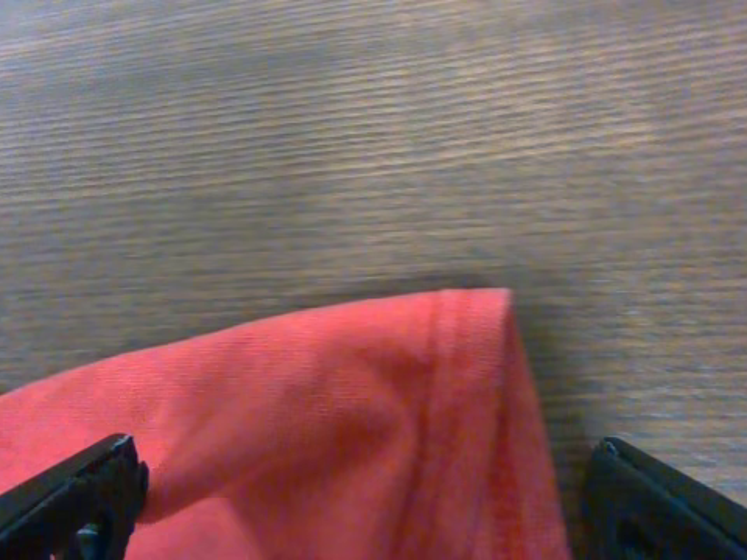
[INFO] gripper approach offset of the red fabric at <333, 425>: 0.9 cm
